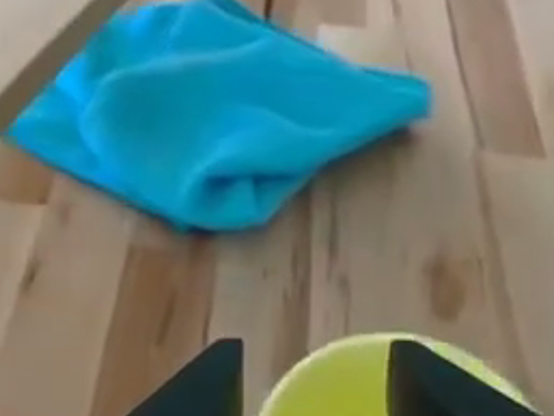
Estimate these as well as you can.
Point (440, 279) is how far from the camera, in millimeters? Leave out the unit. 342
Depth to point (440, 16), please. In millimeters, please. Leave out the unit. 494
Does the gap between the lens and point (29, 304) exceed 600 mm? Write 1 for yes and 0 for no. 0
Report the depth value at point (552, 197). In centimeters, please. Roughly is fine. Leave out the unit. 39
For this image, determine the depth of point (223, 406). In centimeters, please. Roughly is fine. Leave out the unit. 8
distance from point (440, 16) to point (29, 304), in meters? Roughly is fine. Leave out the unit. 0.34
